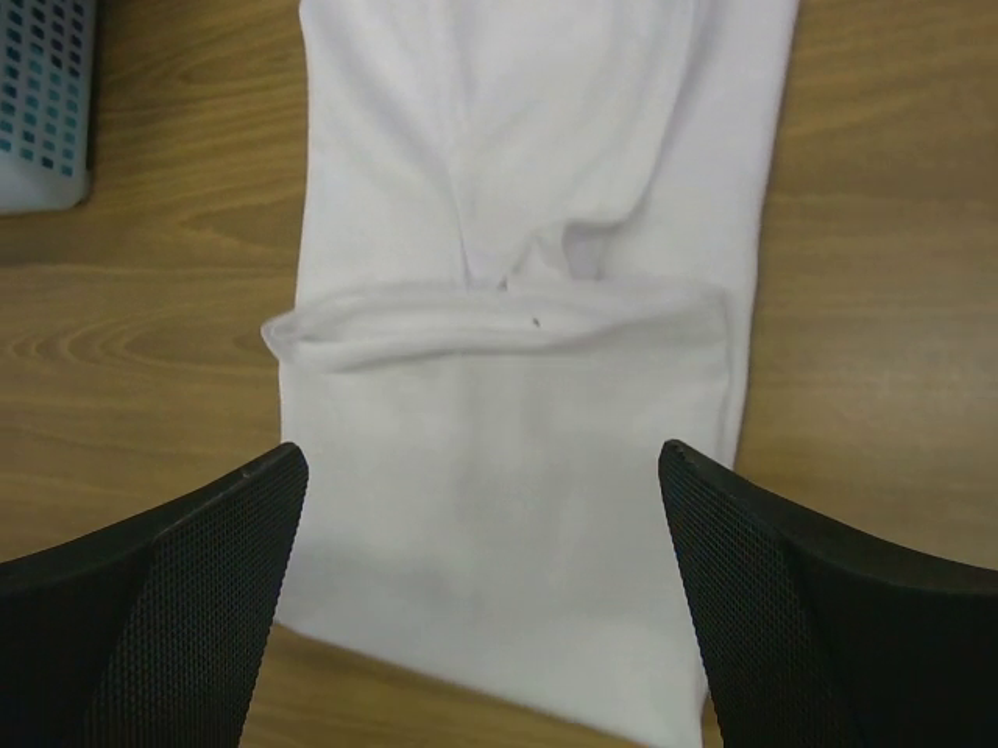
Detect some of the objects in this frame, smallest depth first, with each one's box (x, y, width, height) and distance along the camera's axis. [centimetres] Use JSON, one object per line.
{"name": "white cloth", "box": [265, 0, 530, 748], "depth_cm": 27.6}
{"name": "gray plastic basket", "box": [0, 0, 97, 212], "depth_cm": 36.4}

